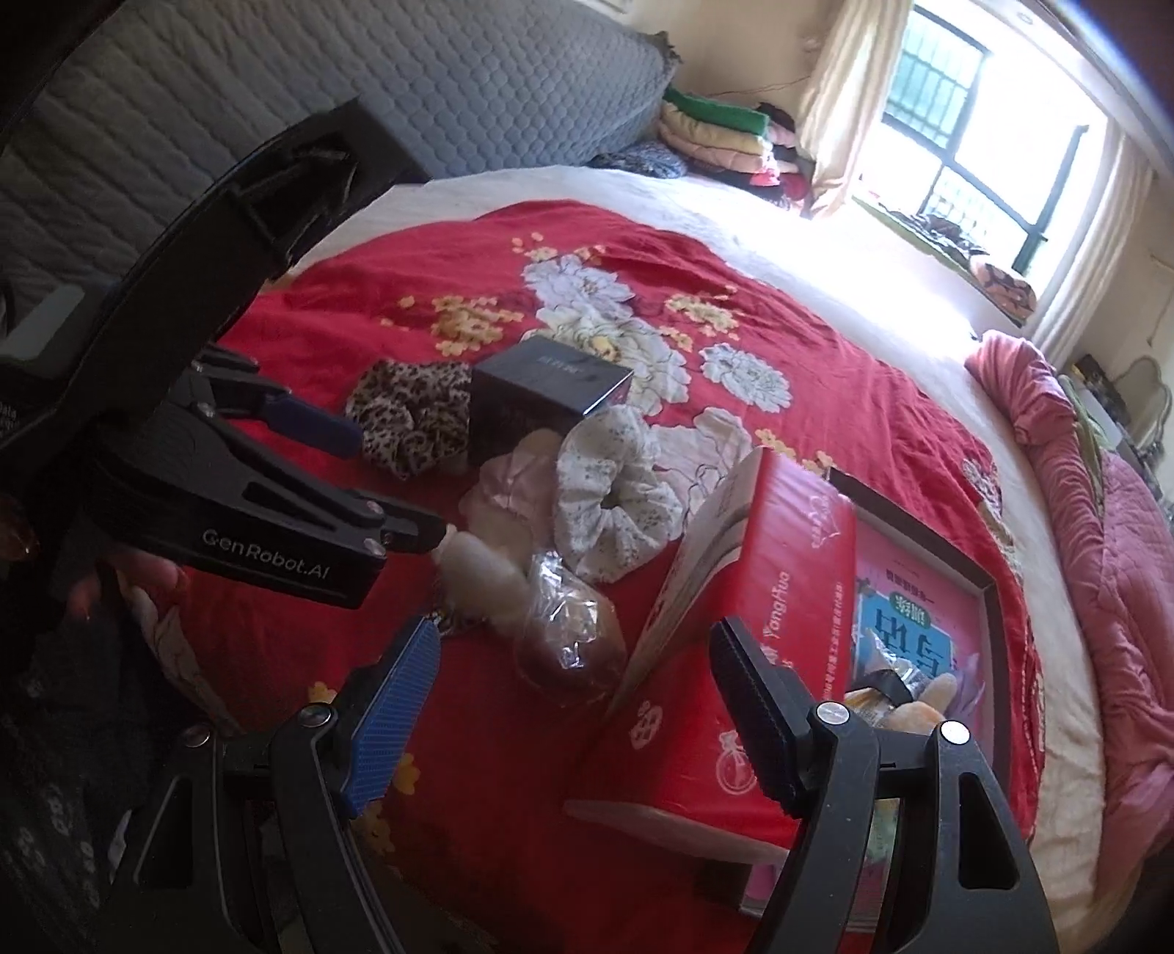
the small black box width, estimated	9.3 cm
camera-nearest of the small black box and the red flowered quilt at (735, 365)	the small black box
